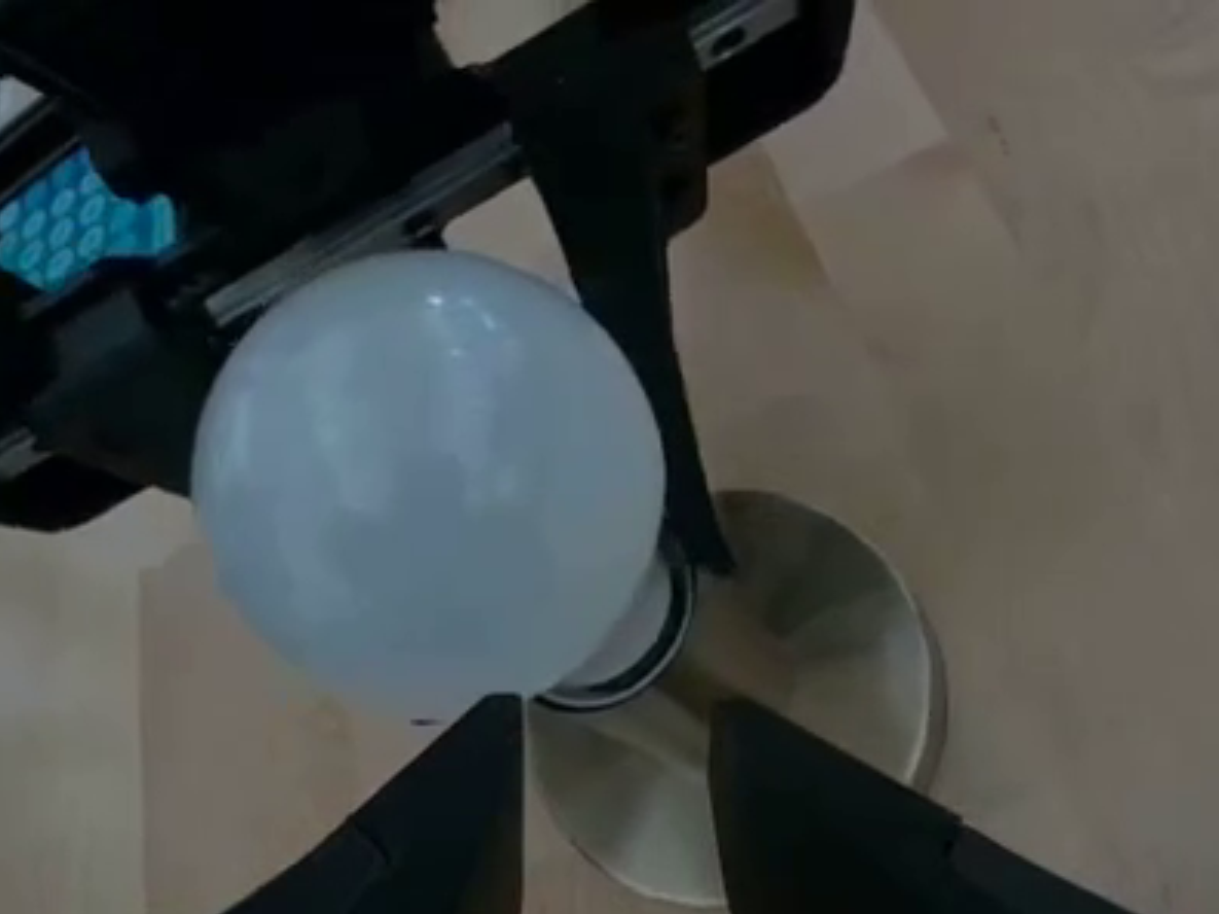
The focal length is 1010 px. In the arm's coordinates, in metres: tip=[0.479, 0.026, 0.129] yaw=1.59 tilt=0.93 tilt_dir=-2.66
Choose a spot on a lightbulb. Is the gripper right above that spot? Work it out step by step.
Lightbulb: pixel (430, 477)
Going straight down, the gripper lands at: (881, 878)
Gap right in the picture ≈ -0.011 m
Gap up in the picture ≈ 0.025 m
Picture right, in the arm's axes = (cos(yaw), sin(yaw)) = (cos(1.59), sin(1.59)) = (-0.019, 1.000)
Picture up, in the arm's axes = (-sin(yaw), cos(yaw)) = (-1.000, -0.019)
Move = gap right × picture right + gap up × picture up = -0.011 × (-0.019, 1.000) + 0.025 × (-1.000, -0.019) = (-0.025, -0.011) m
Target = tip + move = (0.479, 0.026) + (-0.025, -0.011) = (0.454, 0.015) m
Distance to move = √((-0.025)² + (-0.011)²) = 0.027 m
Lined up (within 0.02 m)? 0.027 ≥ 0.02, so no
